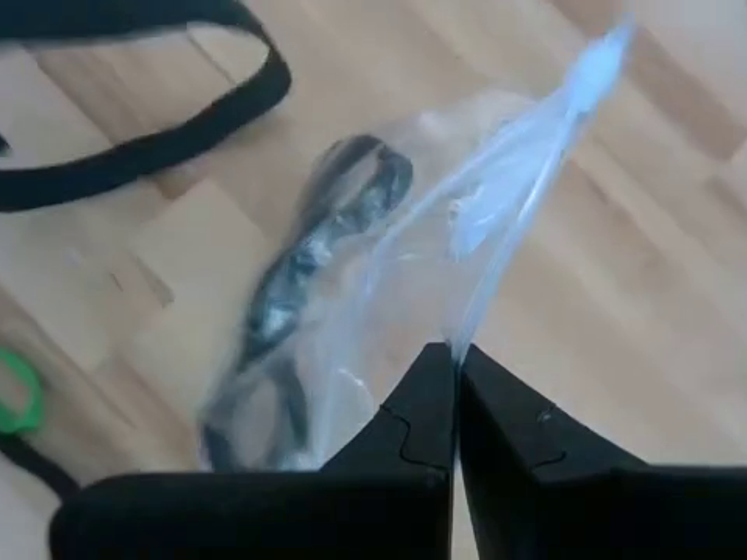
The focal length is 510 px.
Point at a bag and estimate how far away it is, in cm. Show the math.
Position in the image: (430, 187)
Opposite edges: (309, 184), (495, 286)
Apparent size = √((495 − 309)² + (286 − 184)²) = 212 px
True size ≈ 9.5 cm
Distance = focal length × true size / apparent size = 510 × 9.5 / 212 = 22.9 cm
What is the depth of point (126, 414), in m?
0.194
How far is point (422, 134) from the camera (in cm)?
23.4
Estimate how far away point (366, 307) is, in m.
0.221
